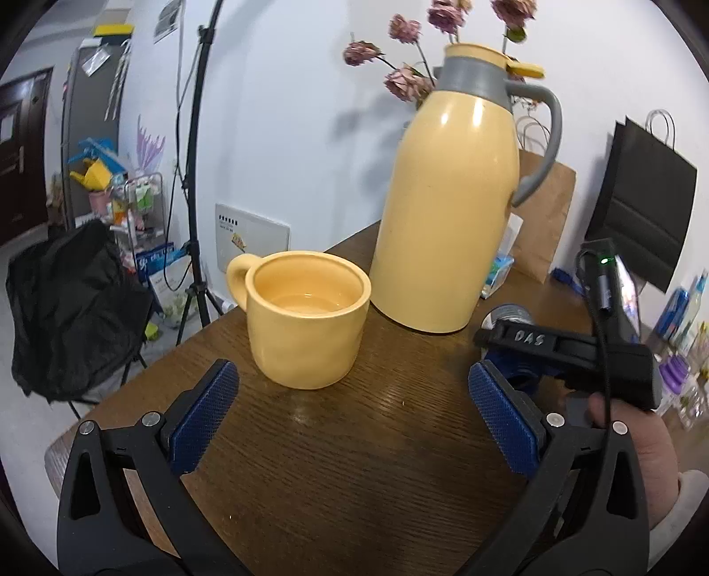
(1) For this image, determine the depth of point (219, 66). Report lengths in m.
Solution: 0.748 meters
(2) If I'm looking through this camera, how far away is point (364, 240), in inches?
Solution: 19.4 inches
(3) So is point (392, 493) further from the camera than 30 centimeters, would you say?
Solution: no
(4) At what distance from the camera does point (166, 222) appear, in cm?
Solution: 130.5 centimeters
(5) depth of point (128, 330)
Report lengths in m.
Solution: 0.544 meters
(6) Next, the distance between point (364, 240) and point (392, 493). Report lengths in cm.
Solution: 41.4 centimeters
